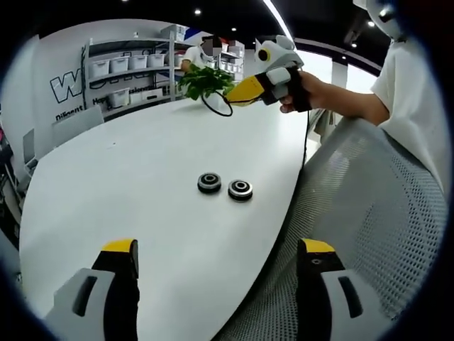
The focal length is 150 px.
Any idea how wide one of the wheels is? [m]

about 0.041 metres

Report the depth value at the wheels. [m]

about 0.262 metres

